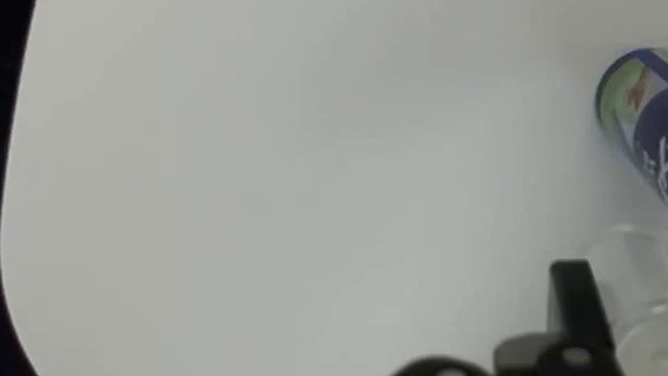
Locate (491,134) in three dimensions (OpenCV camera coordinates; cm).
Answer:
(8.0, -2.7, 43.2)

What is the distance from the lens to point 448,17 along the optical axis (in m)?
0.415

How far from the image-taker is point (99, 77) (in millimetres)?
431

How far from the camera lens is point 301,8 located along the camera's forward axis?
41.8 cm

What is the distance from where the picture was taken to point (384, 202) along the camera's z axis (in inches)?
17.60

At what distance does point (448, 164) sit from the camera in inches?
17.27

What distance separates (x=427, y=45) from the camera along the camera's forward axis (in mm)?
420

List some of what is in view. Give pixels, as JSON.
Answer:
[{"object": "see-through cylinder", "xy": [661, 351]}]

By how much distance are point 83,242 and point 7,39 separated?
0.784 metres

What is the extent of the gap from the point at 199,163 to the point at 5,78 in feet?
2.692

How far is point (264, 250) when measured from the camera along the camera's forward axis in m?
0.458

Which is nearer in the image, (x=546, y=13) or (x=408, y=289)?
(x=546, y=13)

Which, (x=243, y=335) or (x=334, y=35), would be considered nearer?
(x=334, y=35)

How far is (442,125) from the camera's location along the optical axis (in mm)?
432

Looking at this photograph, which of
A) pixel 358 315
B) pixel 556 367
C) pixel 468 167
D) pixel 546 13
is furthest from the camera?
pixel 358 315

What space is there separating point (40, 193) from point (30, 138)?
0.028 meters

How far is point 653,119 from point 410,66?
0.428 feet

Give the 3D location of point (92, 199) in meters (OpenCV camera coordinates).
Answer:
(-0.115, 0.006, 0.451)
